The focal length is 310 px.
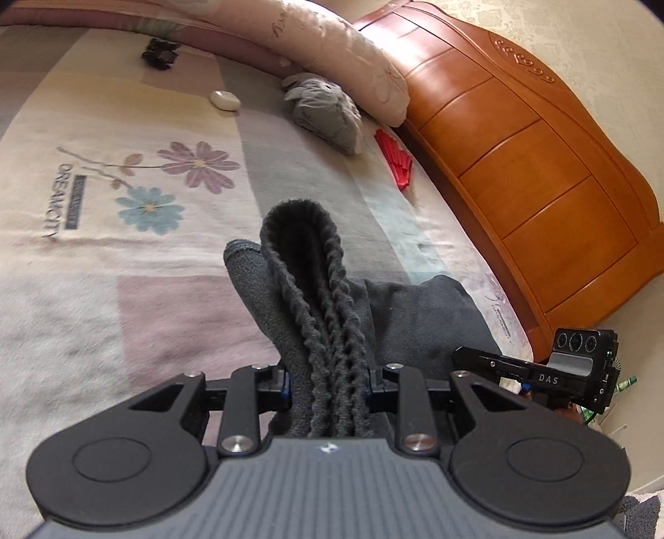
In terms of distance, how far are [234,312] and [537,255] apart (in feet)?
2.769

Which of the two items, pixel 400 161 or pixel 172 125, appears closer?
pixel 172 125

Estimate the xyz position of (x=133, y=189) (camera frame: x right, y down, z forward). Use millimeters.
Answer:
(-202, -94, 265)

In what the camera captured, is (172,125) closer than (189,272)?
No

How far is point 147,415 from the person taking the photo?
61mm

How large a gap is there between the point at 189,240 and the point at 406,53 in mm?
1329

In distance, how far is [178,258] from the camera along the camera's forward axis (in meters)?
0.261

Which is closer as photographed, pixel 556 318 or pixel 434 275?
pixel 434 275

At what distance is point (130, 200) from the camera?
0.845 ft

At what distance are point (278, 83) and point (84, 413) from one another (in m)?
0.777

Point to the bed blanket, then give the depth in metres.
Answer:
[104, 290], 0.199 metres

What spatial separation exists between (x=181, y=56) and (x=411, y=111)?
0.862 m

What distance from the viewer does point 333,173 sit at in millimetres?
538

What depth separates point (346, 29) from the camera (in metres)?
0.713

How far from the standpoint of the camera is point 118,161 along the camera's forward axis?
10.51 inches

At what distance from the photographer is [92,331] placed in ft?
0.579

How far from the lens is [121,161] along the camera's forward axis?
26.9 centimetres

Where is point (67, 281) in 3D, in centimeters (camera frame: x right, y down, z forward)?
(-20.4, 0.1, 17.8)
